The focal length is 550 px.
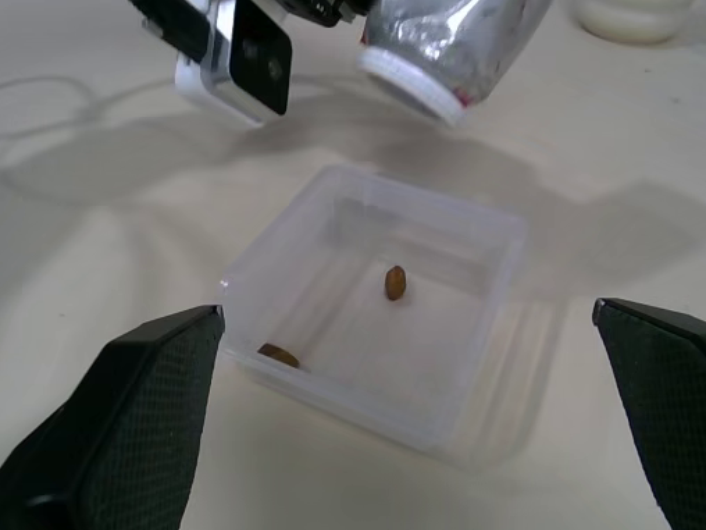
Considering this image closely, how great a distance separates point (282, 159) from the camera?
35.0cm

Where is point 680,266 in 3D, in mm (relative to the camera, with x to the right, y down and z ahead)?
(175, 1, 287)

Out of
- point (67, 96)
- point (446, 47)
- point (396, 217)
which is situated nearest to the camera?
point (446, 47)

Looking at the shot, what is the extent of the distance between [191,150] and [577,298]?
25.2cm

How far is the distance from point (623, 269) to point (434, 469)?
156mm

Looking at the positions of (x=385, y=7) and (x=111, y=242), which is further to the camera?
(x=111, y=242)

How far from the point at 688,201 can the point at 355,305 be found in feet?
0.721

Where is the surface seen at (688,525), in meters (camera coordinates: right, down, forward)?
(0.046, 0.035, 0.072)

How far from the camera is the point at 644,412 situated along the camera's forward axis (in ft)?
0.278

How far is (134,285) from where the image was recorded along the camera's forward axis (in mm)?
277

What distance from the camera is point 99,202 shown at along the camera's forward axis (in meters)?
0.325

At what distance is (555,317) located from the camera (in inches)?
10.27

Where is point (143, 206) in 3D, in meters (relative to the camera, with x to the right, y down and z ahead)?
(-0.121, -0.034, 0.323)

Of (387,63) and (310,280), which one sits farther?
(310,280)

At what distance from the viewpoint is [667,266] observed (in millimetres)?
287

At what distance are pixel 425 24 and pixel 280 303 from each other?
136mm

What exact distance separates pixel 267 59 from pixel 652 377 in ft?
0.687

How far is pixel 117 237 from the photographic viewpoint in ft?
0.997

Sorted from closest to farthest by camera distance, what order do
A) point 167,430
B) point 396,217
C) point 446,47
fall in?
point 167,430 → point 446,47 → point 396,217

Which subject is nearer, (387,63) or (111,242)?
(387,63)

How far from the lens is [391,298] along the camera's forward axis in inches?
10.48

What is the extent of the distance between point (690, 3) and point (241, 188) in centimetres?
44.1

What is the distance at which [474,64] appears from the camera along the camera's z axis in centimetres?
18.9
